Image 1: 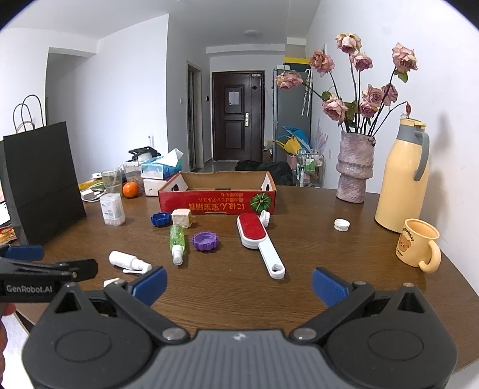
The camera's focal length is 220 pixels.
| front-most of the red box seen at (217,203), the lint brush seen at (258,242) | the lint brush |
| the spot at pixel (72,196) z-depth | 566 mm |
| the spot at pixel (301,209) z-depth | 655 mm |
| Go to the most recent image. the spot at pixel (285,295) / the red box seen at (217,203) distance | 336 mm |
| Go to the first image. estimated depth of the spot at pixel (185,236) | 505 mm |
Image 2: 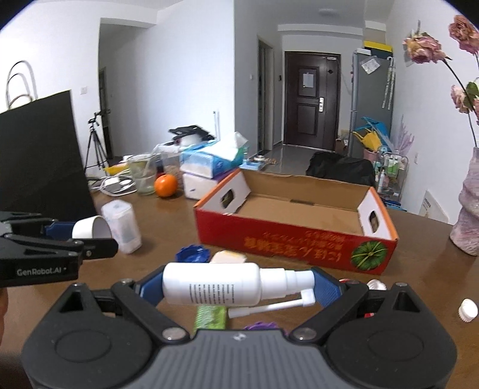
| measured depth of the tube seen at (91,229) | 167 mm |
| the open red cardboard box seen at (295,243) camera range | 323 mm |
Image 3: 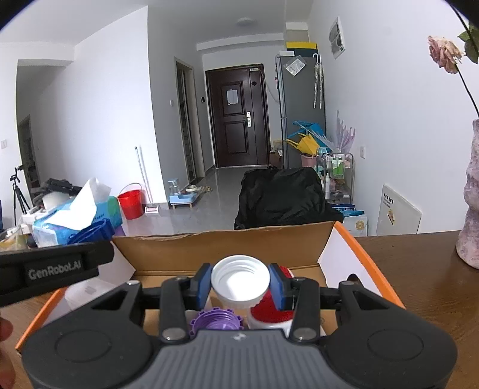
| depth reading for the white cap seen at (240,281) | 133 mm |
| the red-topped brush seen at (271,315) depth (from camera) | 166 mm |
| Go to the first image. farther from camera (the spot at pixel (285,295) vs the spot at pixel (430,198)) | the spot at pixel (430,198) |
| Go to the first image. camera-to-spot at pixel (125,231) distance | 529 mm |
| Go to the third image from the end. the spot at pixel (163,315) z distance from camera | 294 mm |
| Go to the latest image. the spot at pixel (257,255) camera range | 293 mm |
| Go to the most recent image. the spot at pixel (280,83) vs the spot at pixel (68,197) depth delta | 2008 mm |
